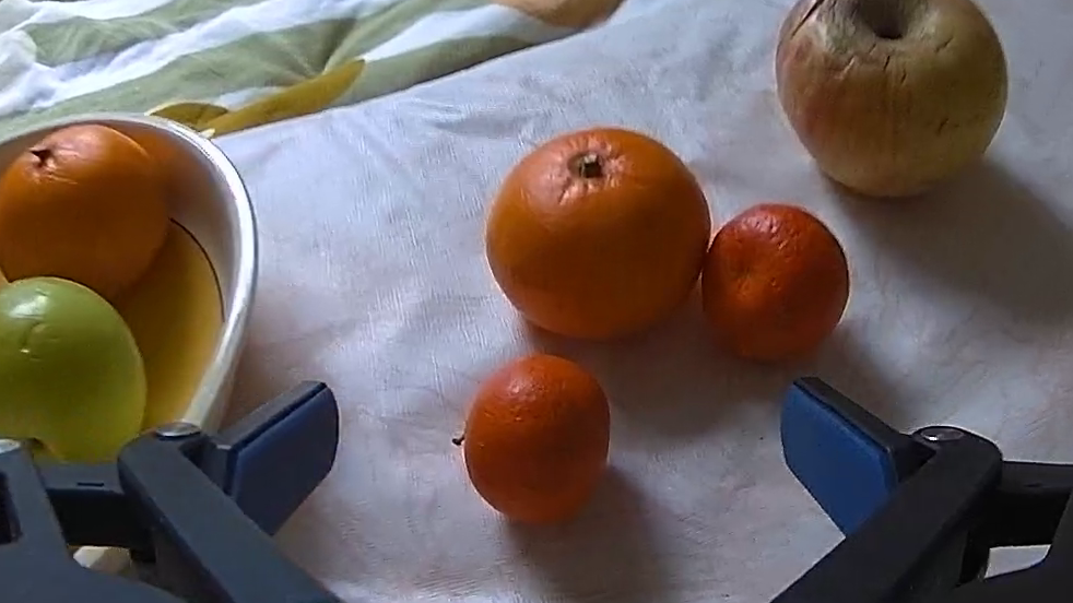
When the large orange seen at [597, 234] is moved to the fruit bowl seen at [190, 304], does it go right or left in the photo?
Left

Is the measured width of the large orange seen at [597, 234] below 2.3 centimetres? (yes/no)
No

